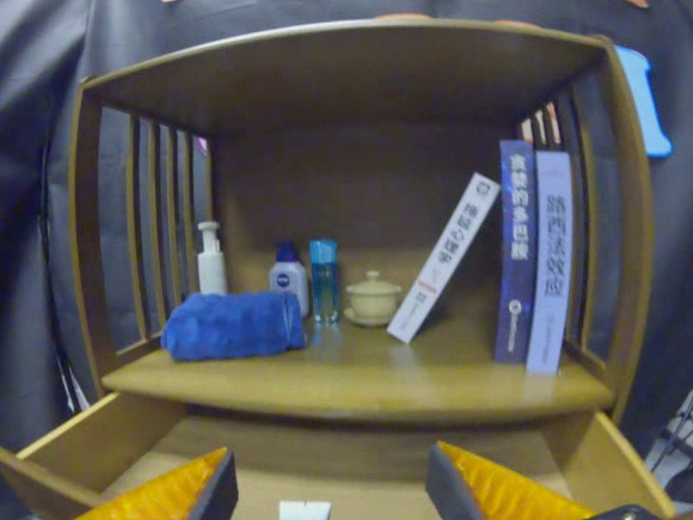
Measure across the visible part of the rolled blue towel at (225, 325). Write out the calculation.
True size ≈ 16.7 cm
Opposite edges: (163, 328), (303, 323)
Size in pixels = √((303 - 163)² + (328 - 323)²) = 140 px
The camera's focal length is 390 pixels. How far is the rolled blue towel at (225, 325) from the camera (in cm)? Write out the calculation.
Distance = focal length · true size / size in pixels = 390 · 16.7 / 140 = 46.5 cm
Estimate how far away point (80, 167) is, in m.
0.333
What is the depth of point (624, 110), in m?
0.223
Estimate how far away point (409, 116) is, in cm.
52.9
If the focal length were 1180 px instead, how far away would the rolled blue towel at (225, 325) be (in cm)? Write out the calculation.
Distance = focal length · true size / size in pixels = 1180 · 16.7 / 140 = 140.8 cm
